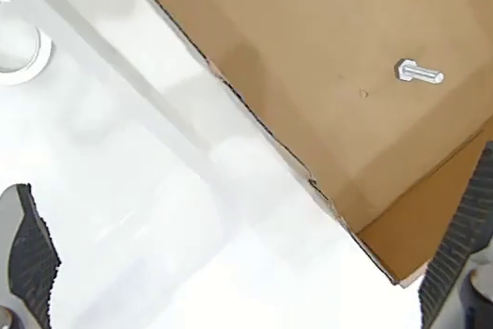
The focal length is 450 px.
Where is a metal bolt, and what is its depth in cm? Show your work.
Position in the image: (408, 73)
Opposite edges: (395, 68), (444, 73)
Size in the image = √((444 - 395)² + (73 - 68)²) = 49 px
Physical size ≈ 3.3 cm
Distance from the camera = focal length × physical size / size in the image = 450 × 3.3 / 49 = 30.3 cm
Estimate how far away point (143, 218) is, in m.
0.306
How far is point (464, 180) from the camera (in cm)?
31.6
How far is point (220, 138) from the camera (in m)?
0.300
